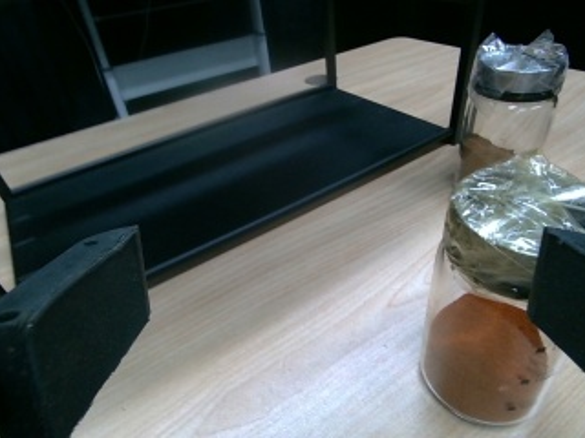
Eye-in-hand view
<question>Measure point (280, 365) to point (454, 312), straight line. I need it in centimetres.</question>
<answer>7.9 cm</answer>
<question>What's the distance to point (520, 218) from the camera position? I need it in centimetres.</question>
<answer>10.2 cm</answer>
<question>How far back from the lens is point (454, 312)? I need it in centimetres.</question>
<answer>12.0 cm</answer>
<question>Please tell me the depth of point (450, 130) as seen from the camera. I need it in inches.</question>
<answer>11.9 in</answer>
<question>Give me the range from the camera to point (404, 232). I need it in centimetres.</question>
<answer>23.1 cm</answer>
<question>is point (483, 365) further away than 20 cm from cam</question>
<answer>no</answer>
